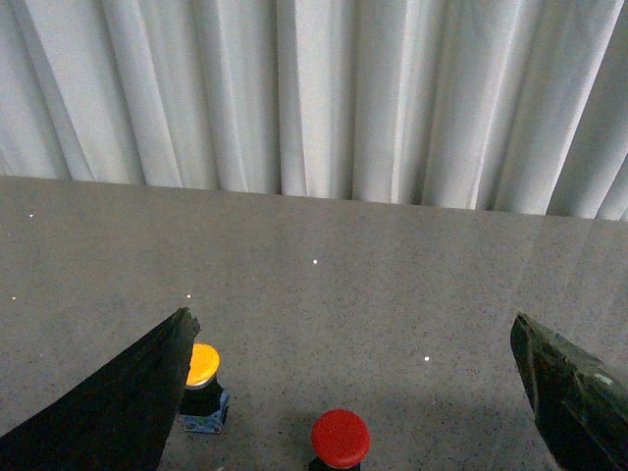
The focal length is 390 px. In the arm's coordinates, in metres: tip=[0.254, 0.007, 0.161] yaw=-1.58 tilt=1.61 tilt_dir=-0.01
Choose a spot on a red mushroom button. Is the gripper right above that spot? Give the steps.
Red mushroom button: pixel (340, 436)
Going straight down, the gripper lands: below the image
Error right in the image ≈ 0.014 m
Error up in the image ≈ 0.088 m
Image right, in the arm's axes = (cos(yaw), sin(yaw)) = (cos(-1.58), sin(-1.58)) = (-0.009, -1.000)
Image up, in the arm's axes = (-sin(yaw), cos(yaw)) = (1.000, -0.009)
Move = error right × image right + error up × image up = 0.014 × (-0.009, -1.000) + 0.088 × (1.000, -0.009) = (0.088, -0.015) m
New position = tip + move = (0.254, 0.007) + (0.088, -0.015) = (0.342, -0.008) m
Distance to move = √(0.088² + (-0.015)²) = 0.089 m
Lined up (within 0.02 m)? 0.089 ≥ 0.02, so no
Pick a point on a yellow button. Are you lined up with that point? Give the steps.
Yellow button: pixel (203, 366)
Going straight down, the gripper lands: below the image
Error right in the image ≈ -0.089 m
Error up in the image ≈ 0.142 m
Image right, in the arm's axes = (cos(yaw), sin(yaw)) = (cos(-1.58), sin(-1.58)) = (-0.009, -1.000)
Image up, in the arm's axes = (-sin(yaw), cos(yaw)) = (1.000, -0.009)
Move = error right × image right + error up × image up = -0.089 × (-0.009, -1.000) + 0.142 × (1.000, -0.009) = (0.143, 0.088) m
New position = tip + move = (0.254, 0.007) + (0.143, 0.088) = (0.397, 0.095) m
Distance to move = √(0.143² + 0.088²) = 0.168 m
Lined up (within 0.02 m)? 0.168 ≥ 0.02, so no
